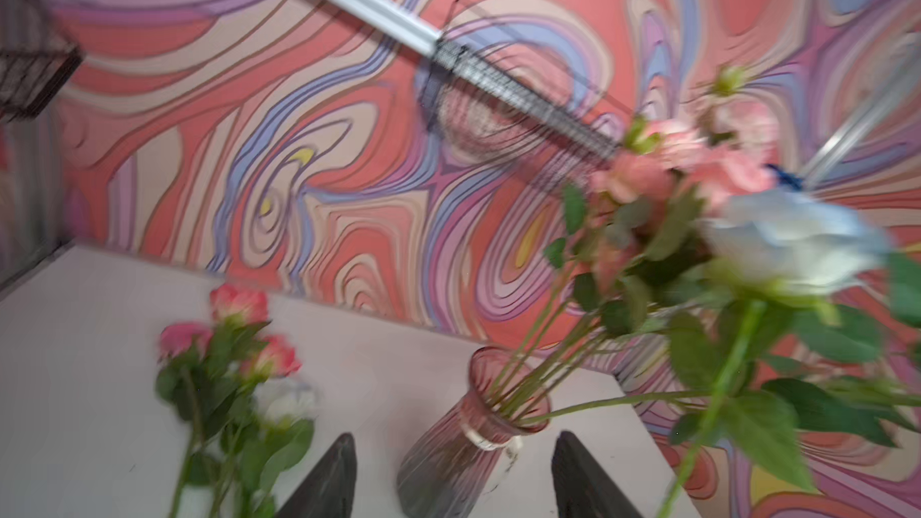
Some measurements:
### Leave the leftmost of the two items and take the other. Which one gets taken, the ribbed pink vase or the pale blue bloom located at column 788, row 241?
the pale blue bloom

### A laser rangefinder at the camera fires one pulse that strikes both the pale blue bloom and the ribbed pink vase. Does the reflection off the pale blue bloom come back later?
no

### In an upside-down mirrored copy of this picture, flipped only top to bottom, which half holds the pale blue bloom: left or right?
right

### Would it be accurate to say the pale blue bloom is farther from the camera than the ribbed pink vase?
no

